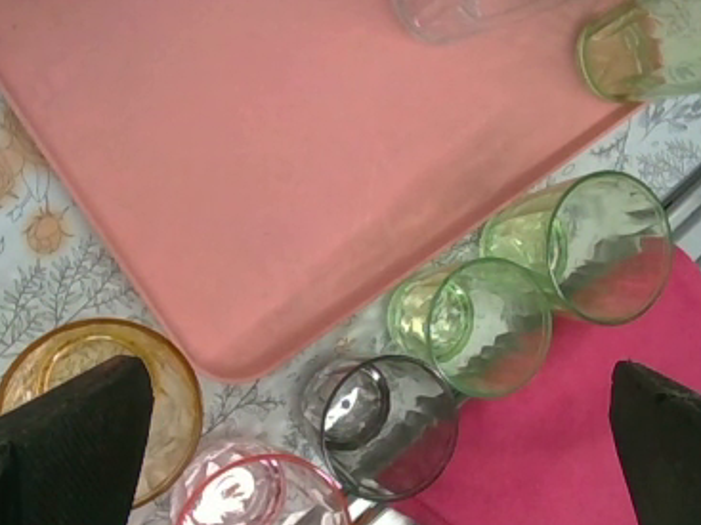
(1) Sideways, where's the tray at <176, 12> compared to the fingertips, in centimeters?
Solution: Left 10.9 cm
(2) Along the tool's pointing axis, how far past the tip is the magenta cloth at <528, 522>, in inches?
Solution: 3.5 in
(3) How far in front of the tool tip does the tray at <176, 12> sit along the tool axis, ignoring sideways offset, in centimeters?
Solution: 28.5 cm
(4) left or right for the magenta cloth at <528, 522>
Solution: Right
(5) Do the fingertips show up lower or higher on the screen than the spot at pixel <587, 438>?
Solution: Higher
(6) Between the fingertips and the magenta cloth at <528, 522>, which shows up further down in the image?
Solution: The magenta cloth at <528, 522>
